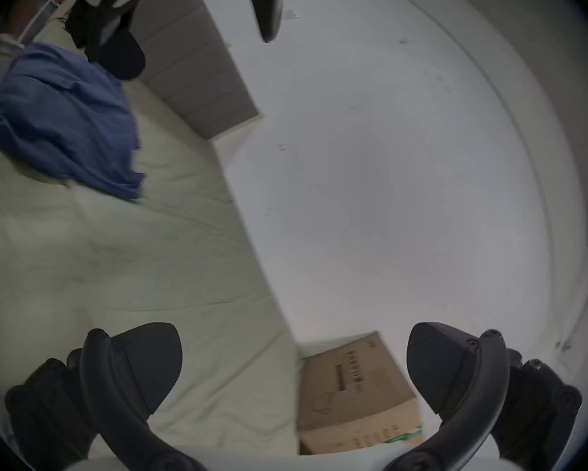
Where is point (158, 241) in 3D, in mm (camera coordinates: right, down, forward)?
(-310, 15, 397)

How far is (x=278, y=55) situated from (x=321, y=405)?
2.150m

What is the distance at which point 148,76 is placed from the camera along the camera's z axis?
0.472 m

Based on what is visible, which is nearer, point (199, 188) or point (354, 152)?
point (199, 188)

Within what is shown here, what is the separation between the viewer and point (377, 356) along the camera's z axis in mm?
886

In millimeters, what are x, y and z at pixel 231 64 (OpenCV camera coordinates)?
(-260, -712, 625)

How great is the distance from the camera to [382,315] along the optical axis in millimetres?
1096

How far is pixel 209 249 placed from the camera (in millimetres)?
617

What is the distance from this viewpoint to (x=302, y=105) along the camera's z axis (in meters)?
1.126

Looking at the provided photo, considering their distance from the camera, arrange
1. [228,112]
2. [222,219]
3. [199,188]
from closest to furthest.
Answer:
[199,188] < [222,219] < [228,112]

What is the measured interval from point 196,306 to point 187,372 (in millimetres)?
168

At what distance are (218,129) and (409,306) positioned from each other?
5.157ft

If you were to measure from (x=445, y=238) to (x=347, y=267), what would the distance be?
0.668 m

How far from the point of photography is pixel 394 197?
1.084 m

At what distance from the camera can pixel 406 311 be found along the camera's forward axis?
107.9cm

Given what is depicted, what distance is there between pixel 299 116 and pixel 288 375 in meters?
1.416

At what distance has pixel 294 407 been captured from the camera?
658mm

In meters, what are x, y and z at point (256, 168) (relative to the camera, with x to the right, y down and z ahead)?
(-0.223, -0.395, 1.153)

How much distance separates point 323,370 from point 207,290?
81.8cm

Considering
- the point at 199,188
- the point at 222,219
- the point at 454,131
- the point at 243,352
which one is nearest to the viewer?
the point at 243,352

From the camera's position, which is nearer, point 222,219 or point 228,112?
point 222,219

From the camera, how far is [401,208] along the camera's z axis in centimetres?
108.0

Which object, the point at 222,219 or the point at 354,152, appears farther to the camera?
the point at 354,152
